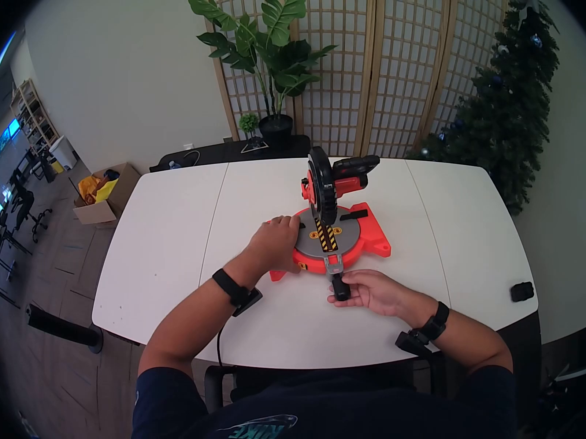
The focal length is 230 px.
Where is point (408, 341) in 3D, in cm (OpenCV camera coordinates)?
(19.4, 20.7, 30.3)

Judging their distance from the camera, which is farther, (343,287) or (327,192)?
(343,287)

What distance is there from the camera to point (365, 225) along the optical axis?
18.53 inches

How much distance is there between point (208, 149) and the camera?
1292mm

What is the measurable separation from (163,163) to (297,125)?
90.6 cm

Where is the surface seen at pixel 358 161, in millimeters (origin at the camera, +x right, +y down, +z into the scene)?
(98, -88, 321)

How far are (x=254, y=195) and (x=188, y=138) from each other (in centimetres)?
102.4

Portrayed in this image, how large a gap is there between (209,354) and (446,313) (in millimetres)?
447

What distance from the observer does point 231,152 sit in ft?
4.080

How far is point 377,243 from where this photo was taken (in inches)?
17.42

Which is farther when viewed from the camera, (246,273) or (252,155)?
(252,155)

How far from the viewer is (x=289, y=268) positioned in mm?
418

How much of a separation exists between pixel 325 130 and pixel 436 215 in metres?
0.916

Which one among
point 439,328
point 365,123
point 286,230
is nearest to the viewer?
point 439,328

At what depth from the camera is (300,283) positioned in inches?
19.21

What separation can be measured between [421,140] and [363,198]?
965 millimetres

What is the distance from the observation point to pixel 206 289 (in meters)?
0.323

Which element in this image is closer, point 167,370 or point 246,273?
point 167,370

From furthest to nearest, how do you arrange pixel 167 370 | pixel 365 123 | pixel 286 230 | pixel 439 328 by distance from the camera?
1. pixel 365 123
2. pixel 286 230
3. pixel 439 328
4. pixel 167 370

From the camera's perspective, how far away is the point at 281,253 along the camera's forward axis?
0.399 m

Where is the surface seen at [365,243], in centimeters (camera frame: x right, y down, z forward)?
(15.0, 5.0, 44.7)

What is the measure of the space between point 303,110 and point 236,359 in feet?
3.968

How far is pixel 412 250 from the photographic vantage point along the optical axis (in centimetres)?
49.4
